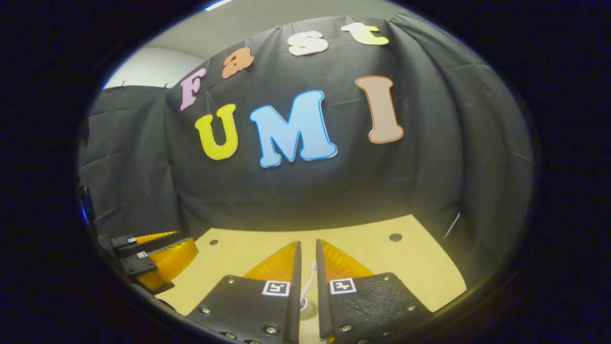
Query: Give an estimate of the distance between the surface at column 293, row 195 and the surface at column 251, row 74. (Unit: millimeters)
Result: About 697 mm apart.
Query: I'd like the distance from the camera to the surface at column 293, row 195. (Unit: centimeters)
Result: Roughly 67.0 cm from the viewpoint.
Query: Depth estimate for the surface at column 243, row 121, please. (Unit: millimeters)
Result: About 634 mm from the camera.
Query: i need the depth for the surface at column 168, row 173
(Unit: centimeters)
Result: The depth is 85.3 cm.
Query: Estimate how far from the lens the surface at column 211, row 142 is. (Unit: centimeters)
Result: It's 72.2 cm away.
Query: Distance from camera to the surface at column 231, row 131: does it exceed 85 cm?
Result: no
